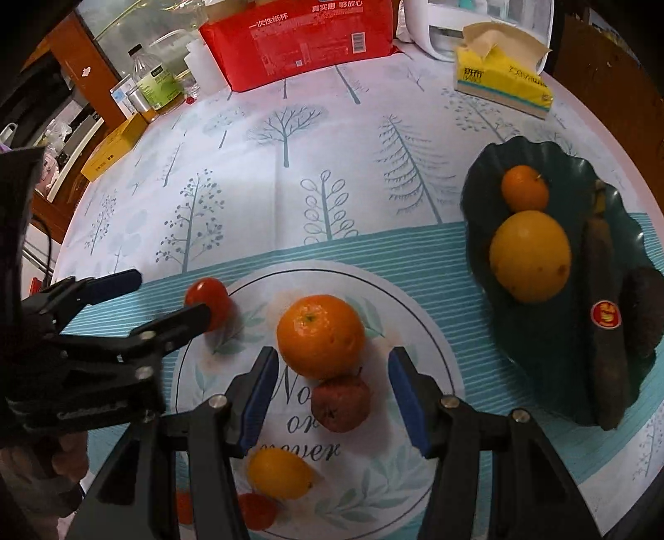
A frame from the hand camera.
Of the mandarin at [321, 335] and the white floral plate at [419, 332], the one sitting further away is the white floral plate.
The range from the camera to the yellow citrus at [530, 256] is 10.0 centimetres.
The distance from the mandarin at [321, 335] to the dark red fruit at [341, 402] is 3.4 centimetres.
The distance between the camera and the dark red fruit at [341, 402] comes out to 11.3 centimetres.
Pixel [314, 261] and pixel [156, 402] differ in depth, and the closer of them is pixel [156, 402].
The distance between the lens and the small yellow fruit at [281, 474] is 10.3 centimetres.
